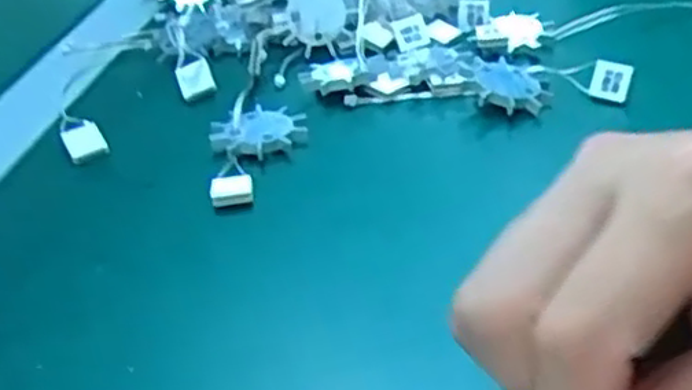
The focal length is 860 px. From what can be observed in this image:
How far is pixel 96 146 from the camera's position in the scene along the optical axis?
365 mm

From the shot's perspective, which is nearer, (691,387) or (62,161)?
(691,387)

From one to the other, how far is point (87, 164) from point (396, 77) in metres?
0.141

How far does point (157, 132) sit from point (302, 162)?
2.80 inches

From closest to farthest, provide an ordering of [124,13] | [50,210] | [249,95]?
1. [50,210]
2. [249,95]
3. [124,13]

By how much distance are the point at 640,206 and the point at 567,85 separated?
18.9 centimetres

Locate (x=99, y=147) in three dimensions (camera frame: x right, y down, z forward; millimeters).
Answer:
(-104, -20, 364)

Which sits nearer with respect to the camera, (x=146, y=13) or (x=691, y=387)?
(x=691, y=387)

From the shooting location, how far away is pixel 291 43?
42.3 cm

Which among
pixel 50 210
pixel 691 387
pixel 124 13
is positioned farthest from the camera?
pixel 124 13

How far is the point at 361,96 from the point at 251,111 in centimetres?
4.9

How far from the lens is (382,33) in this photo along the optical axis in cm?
42.2

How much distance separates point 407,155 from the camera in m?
0.358

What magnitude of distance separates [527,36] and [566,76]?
44 millimetres

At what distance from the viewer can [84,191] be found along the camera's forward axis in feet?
1.134

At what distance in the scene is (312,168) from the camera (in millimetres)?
352

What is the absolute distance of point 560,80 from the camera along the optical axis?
37.1 centimetres

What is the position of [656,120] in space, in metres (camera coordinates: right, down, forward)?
(0.143, -0.034, 0.394)

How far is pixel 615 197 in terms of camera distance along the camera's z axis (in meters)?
0.196

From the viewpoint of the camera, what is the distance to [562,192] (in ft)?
0.677

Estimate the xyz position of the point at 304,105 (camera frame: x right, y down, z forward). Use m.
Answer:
(-0.019, -0.040, 0.384)

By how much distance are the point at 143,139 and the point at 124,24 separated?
0.121 metres

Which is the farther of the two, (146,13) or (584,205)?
(146,13)
